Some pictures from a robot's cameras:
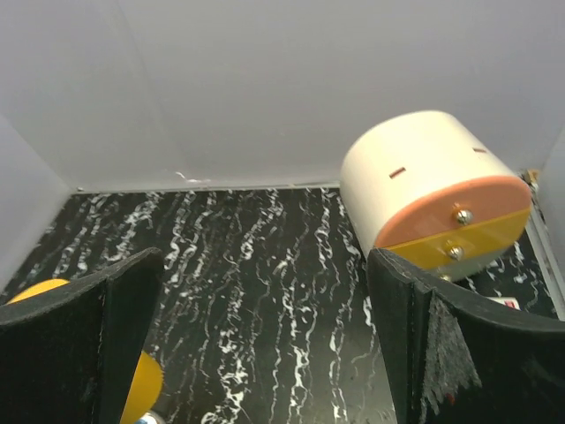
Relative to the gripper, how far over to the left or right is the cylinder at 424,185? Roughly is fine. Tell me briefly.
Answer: Close to 19 centimeters to the right.
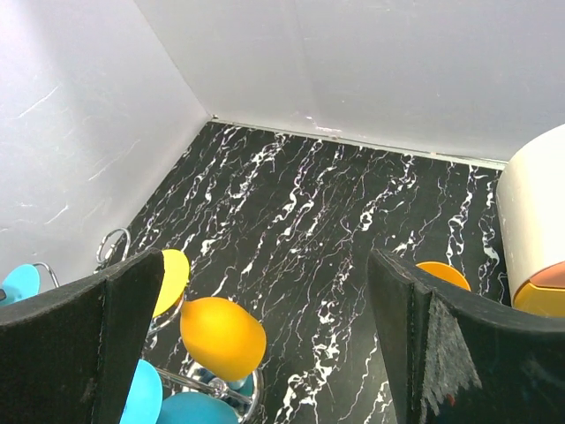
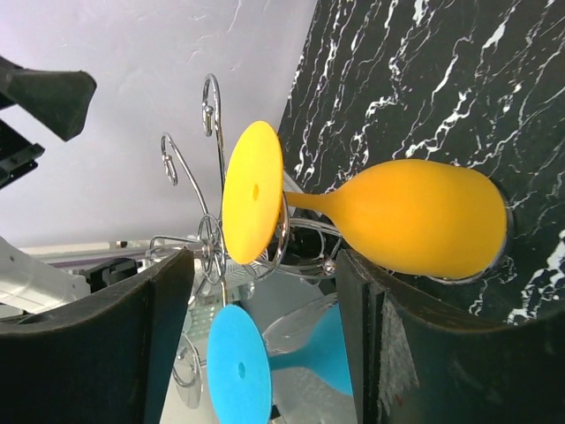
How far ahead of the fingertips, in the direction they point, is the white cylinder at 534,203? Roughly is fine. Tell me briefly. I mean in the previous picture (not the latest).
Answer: 17 centimeters along the approach axis.
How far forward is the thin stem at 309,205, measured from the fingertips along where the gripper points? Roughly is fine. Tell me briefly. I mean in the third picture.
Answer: Estimated 5 centimeters.
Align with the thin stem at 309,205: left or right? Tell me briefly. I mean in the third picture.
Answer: right
